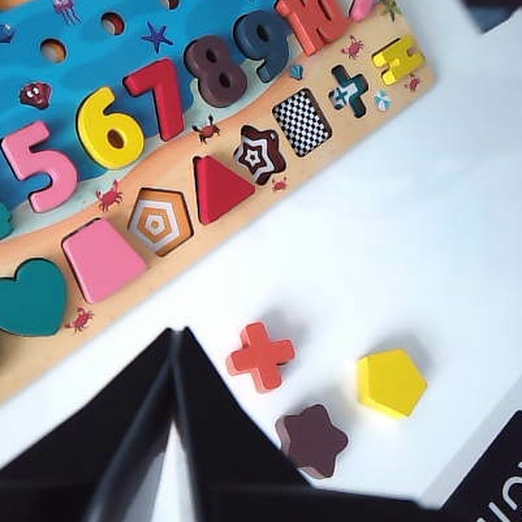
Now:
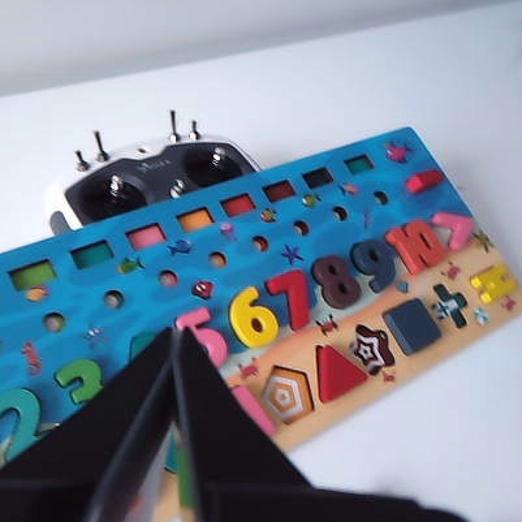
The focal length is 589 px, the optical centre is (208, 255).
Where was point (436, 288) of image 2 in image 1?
[335, 70]
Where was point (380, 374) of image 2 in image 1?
[270, 182]
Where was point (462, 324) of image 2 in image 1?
[362, 113]
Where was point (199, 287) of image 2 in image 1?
[31, 91]
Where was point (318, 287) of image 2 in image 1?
[193, 80]
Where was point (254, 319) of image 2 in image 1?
[111, 131]
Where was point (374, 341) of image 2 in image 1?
[262, 144]
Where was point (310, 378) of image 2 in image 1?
[187, 197]
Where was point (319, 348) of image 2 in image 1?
[197, 160]
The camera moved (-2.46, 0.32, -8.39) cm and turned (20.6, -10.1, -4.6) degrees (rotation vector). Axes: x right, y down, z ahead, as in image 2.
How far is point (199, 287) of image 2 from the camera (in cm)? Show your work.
In image 1: (31, 91)
Lens distortion: small
Corrected for the turn = (31, 91) rotated by (-20.6, 10.1, 4.6) degrees = (149, 300)
Shift in x = 149 − 199 = -50 px
Pixels from centre = 149 − 208 = -59 px
Depth = (focal length × move right − pixels from centre × move ahead) ÷ shift = (589 × (-2.46) − (-59) × (-8.39)) ÷ (-50) = (-1448.94 − 495.01) ÷ (-50) = -1943.95 ÷ (-50) = 38.9 cm
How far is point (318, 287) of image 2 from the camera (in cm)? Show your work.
In image 1: (193, 80)
Lens distortion: small
Corrected for the turn = (193, 80) rotated by (-20.6, 10.1, 4.6) degrees = (302, 300)
Shift in x = 302 − 318 = -16 px
Pixels from centre = 302 − 208 = 94 px
Depth = (focal length × move right − pixels from centre × move ahead) ÷ shift = (589 × (-2.46) − 94 × (-8.39)) ÷ (-16) = (-1448.94 − (-788.66)) ÷ (-16) = -660.28 ÷ (-16) = 41.3 cm
